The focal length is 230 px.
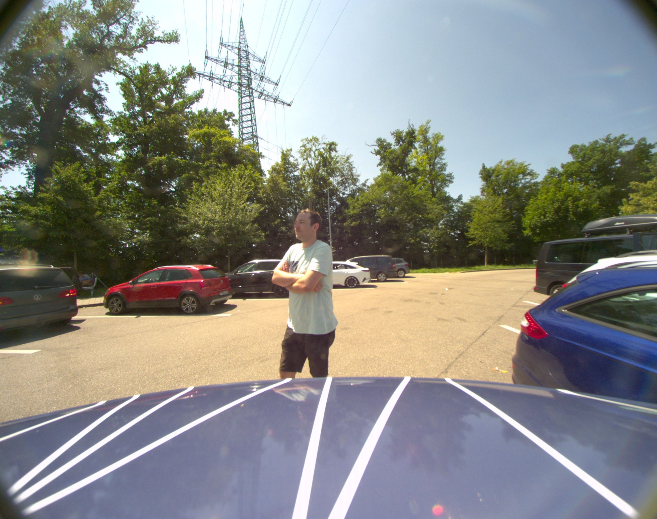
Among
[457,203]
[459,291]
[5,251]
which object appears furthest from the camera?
[457,203]

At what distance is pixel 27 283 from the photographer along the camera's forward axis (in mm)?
5633

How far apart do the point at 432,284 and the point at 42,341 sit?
14954 millimetres

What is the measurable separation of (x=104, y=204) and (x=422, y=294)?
57.6 feet

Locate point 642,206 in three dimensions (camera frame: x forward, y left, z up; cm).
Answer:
(1384, -1874, 331)

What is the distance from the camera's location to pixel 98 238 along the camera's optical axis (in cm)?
1237

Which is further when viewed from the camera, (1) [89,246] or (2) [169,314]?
(1) [89,246]

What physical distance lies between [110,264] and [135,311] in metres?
17.3

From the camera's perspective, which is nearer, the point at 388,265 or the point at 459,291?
the point at 459,291

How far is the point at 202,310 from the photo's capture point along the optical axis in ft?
22.5

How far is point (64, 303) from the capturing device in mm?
5694

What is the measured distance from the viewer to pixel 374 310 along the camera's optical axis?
7419 millimetres

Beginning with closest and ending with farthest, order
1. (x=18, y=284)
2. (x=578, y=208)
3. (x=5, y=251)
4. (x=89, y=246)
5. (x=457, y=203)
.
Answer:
(x=18, y=284) < (x=89, y=246) < (x=5, y=251) < (x=578, y=208) < (x=457, y=203)

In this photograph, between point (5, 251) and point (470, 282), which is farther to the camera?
point (5, 251)

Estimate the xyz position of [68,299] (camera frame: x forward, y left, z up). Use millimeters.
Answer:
(5796, 6564, -930)

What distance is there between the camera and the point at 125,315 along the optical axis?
24.0ft

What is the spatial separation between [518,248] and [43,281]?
156 feet

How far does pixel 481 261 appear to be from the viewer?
36647mm

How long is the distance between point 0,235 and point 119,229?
32.1 feet

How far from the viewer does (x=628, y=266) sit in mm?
3245

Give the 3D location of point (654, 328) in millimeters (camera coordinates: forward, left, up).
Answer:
(1207, -1700, -349)

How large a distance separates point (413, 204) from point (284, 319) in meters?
28.9

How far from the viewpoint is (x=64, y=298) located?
5.65 meters
